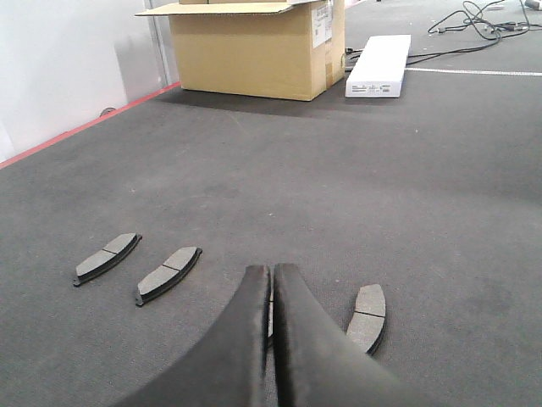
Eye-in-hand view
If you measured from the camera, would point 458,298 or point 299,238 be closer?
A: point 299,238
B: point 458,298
B
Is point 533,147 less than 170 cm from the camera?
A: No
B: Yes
B
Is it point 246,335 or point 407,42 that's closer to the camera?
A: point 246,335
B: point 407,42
A
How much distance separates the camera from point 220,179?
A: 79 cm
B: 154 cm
A
